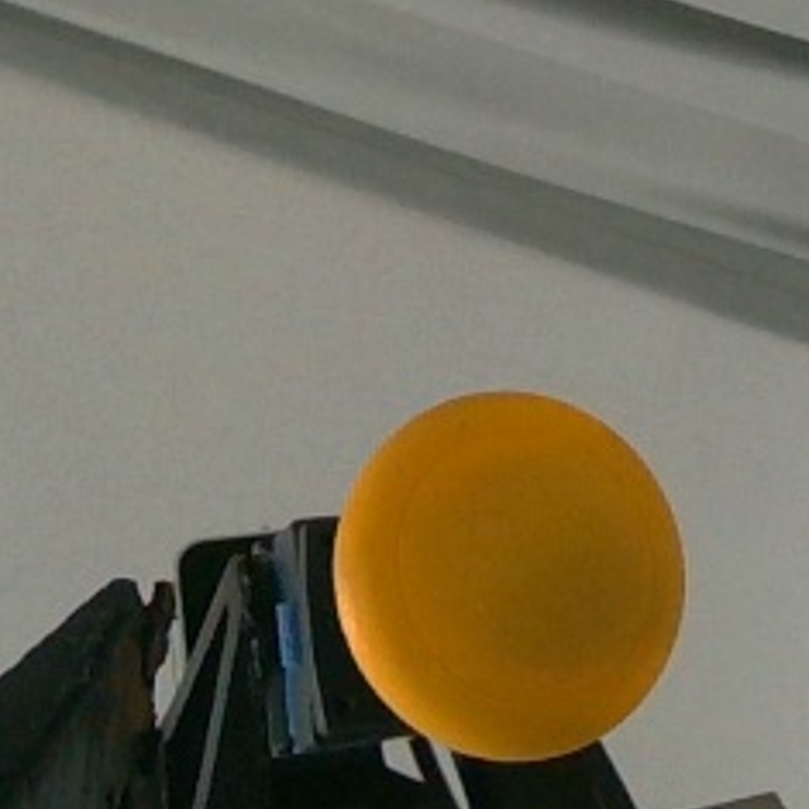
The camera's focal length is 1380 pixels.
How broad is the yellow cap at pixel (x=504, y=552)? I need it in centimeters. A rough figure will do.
4 cm.
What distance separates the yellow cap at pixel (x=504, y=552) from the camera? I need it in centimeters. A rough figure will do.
14 cm.
